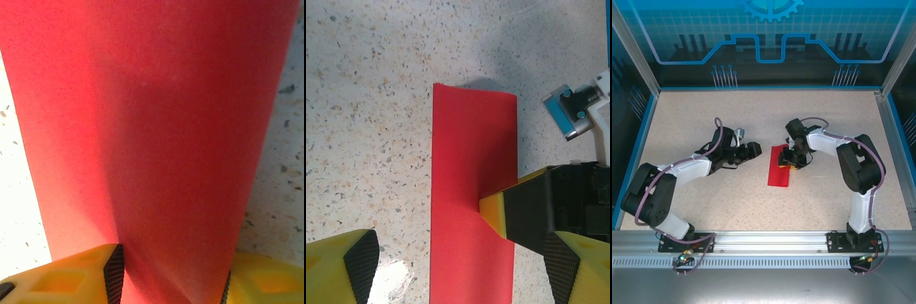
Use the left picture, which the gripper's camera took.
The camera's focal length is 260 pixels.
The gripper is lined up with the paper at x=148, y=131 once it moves 0.5 centimetres to the left and 4.9 centimetres up.
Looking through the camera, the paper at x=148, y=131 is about 6.9 centimetres away.
